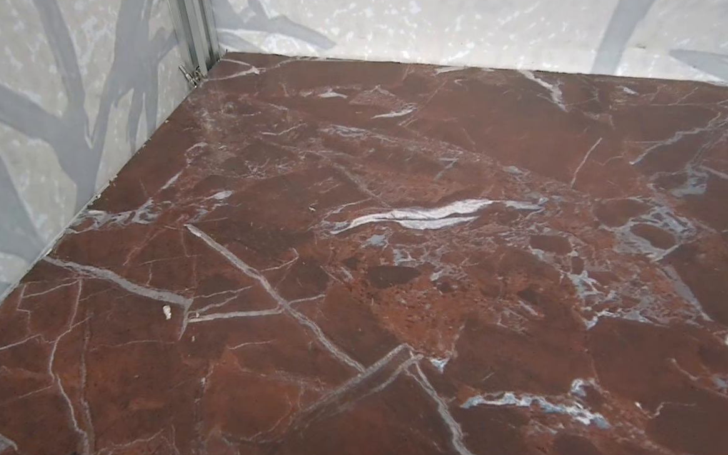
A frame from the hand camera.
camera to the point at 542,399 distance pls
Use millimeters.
Roughly 193 millimeters.
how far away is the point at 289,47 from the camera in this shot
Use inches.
Roughly 17.9 inches.
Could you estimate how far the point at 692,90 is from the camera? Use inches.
Roughly 14.6 inches.
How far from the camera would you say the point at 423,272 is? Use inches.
Roughly 9.4 inches.
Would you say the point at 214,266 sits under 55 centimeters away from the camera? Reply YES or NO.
YES.
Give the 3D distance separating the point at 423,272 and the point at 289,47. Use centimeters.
Roughly 31.8 centimeters.
